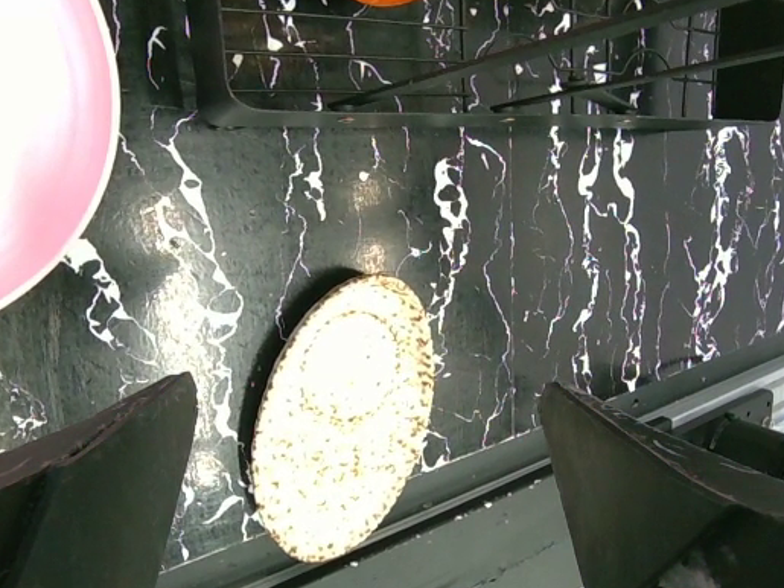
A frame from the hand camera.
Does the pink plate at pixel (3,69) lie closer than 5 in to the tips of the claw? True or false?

False

